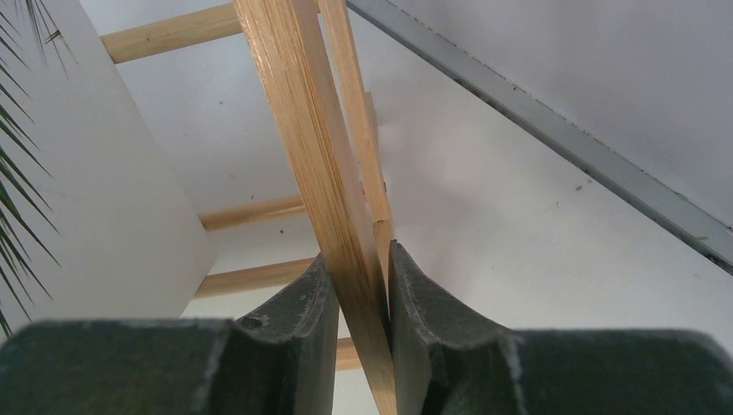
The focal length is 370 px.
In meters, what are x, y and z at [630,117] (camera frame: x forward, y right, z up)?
(0.244, 0.172, 0.060)

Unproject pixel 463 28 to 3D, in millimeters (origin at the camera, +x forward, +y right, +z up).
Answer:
(294, 75, 142)

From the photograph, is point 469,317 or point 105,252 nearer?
point 469,317

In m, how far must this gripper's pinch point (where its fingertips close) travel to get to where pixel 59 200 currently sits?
0.134

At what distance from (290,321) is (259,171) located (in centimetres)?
24.6

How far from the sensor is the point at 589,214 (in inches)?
10.27

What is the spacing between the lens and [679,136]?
0.228m

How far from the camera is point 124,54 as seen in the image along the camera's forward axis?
0.199 m

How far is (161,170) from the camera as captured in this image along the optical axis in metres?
0.223

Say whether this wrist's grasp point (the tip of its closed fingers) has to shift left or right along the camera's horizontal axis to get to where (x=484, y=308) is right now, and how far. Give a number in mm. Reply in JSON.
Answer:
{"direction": "right", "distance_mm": 80}

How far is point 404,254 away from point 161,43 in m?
0.174

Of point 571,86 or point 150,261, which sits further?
point 571,86

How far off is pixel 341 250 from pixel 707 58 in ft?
0.688

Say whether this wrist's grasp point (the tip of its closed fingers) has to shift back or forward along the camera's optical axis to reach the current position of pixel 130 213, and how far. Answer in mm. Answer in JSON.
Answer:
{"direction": "forward", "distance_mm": 46}

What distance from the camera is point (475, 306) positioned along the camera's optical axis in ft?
0.842

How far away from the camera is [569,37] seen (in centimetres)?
23.1

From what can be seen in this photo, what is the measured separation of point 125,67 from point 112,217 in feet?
0.792

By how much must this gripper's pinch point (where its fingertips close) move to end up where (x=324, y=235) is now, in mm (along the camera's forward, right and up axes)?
(-49, -11, 9)

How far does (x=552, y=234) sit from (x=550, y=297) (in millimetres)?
44

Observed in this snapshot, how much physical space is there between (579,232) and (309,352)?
0.811 ft

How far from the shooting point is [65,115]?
0.549 feet

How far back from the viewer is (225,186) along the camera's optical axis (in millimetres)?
307

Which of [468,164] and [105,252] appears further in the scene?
[468,164]

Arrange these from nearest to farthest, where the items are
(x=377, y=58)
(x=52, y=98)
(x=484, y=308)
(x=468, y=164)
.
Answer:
(x=52, y=98), (x=484, y=308), (x=468, y=164), (x=377, y=58)

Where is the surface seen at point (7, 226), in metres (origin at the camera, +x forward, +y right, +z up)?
(0.138, -0.136, -0.007)

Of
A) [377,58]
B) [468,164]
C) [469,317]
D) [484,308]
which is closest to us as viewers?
[469,317]

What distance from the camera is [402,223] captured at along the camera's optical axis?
27.7cm
